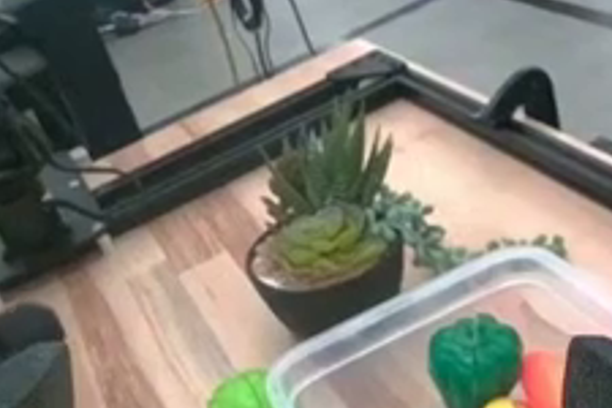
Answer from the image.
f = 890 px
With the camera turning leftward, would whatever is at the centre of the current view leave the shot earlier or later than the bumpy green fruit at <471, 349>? later
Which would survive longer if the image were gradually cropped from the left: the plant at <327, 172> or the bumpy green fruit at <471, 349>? the bumpy green fruit
